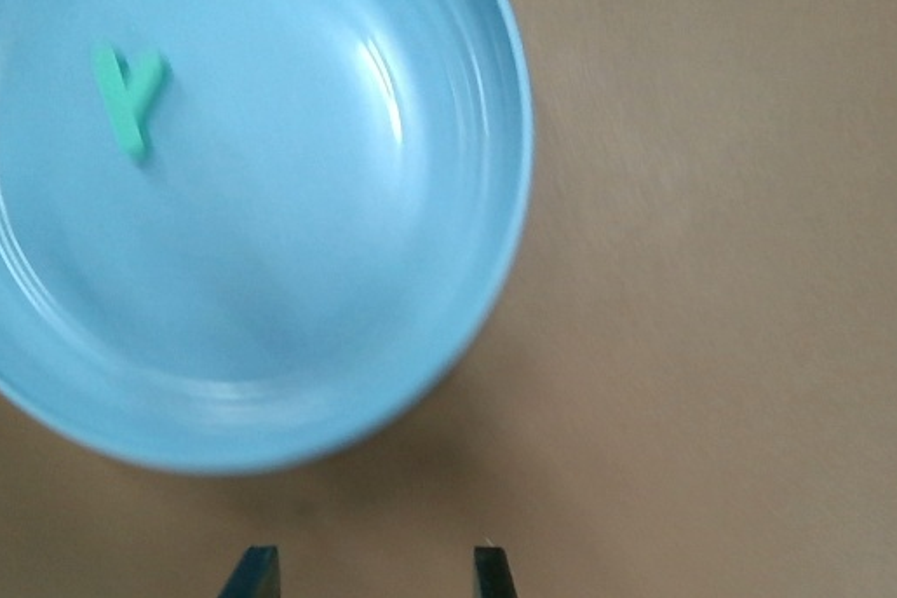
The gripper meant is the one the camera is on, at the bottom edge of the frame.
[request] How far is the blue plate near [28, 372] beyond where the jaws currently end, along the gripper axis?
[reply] About 5.4 cm
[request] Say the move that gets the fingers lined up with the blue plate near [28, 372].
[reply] 11.3 cm left / 4.4 cm up
